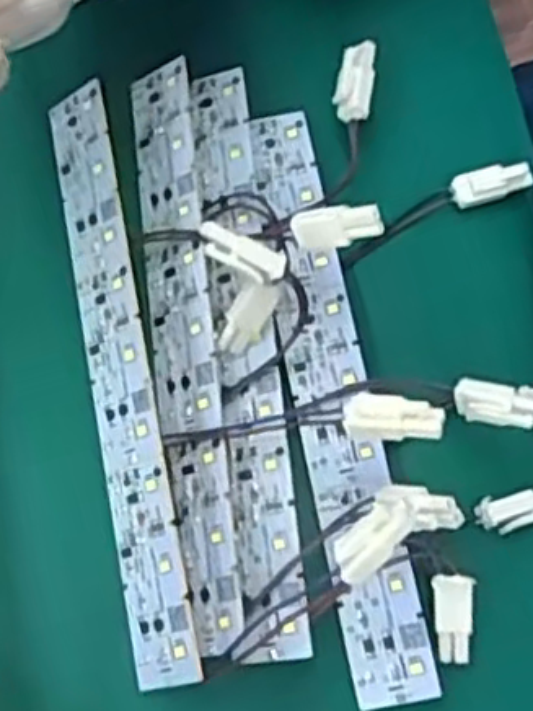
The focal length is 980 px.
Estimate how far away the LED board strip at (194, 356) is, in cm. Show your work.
Endpoints: (156, 69), (214, 654)
Real size ≈ 18.3 cm
Size in the image = √((214 - 156)² + (654 - 69)²) = 588 px
Distance = focal length × real size / size in the image = 980 × 18.3 / 588 = 30.5 cm
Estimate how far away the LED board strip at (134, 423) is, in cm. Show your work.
Endpoints: (68, 95), (169, 686)
Real size ≈ 18.4 cm
Size in the image = √((169 - 68)² + (686 - 95)²) = 600 px
Distance = focal length × real size / size in the image = 980 × 18.4 / 600 = 30.1 cm
